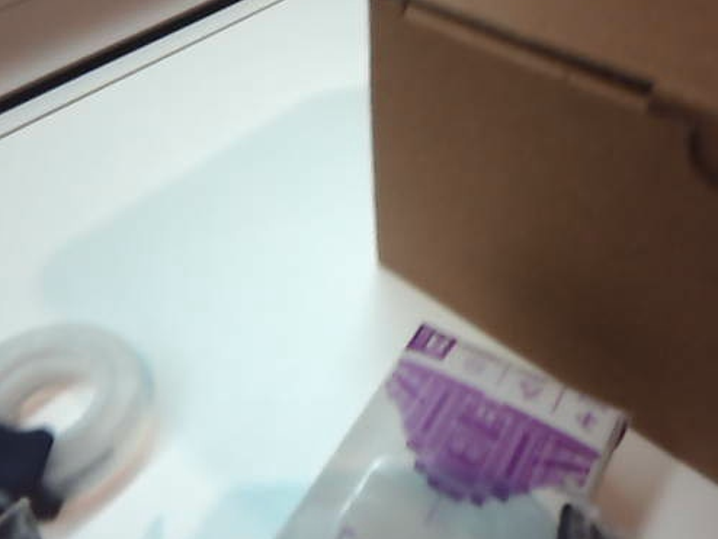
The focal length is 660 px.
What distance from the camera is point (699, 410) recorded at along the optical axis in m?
0.153

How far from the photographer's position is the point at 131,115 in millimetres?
281

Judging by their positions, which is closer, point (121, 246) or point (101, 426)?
point (101, 426)

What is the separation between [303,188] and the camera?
0.246 metres

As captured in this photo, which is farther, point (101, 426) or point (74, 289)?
point (74, 289)

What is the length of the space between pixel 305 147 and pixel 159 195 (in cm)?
6.0

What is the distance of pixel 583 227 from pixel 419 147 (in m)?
0.047

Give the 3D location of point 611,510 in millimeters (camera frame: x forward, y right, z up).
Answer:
(162, 61, -59)

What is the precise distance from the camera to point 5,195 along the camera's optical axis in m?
0.248

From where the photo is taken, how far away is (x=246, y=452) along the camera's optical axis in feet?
0.573

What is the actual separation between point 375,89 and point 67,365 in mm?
113

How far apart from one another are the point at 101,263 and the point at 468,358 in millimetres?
135

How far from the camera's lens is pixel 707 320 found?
0.451 feet

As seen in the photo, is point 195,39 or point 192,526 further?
point 195,39

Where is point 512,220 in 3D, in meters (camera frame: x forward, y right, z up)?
(0.161, 0.037, 0.012)

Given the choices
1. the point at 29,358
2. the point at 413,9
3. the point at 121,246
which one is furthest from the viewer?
the point at 121,246

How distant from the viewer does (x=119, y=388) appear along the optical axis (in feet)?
0.584

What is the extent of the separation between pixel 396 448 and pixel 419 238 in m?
0.072

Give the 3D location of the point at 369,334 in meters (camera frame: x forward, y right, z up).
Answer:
(0.199, 0.003, -0.020)

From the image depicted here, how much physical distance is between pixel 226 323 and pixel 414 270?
2.39 inches

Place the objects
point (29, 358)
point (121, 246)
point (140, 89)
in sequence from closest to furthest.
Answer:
point (29, 358) < point (121, 246) < point (140, 89)

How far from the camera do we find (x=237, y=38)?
0.323 metres

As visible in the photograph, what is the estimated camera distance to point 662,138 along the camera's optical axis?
123 millimetres
